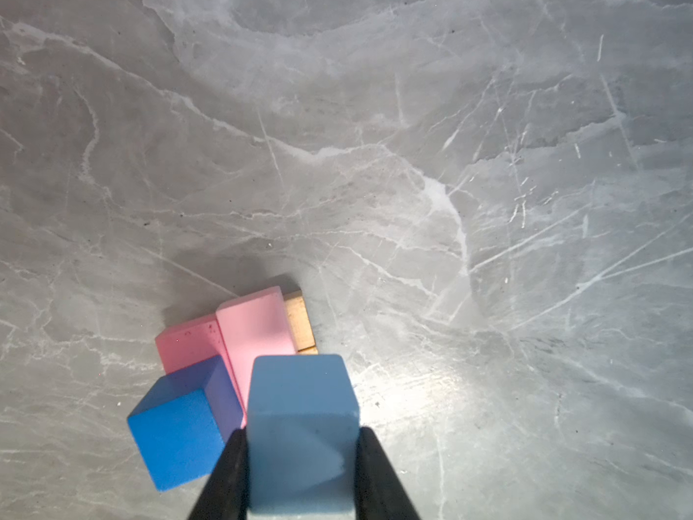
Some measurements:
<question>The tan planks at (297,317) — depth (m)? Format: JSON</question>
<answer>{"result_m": 0.160}</answer>
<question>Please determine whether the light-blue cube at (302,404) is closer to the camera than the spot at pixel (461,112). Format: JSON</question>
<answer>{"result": true}</answer>
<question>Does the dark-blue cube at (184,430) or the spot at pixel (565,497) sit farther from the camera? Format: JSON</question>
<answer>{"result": "spot at pixel (565,497)"}</answer>
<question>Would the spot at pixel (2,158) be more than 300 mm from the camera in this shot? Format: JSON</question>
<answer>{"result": false}</answer>
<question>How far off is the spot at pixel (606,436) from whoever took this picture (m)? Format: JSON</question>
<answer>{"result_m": 0.214}</answer>
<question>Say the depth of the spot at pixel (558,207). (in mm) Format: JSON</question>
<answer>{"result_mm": 192}</answer>
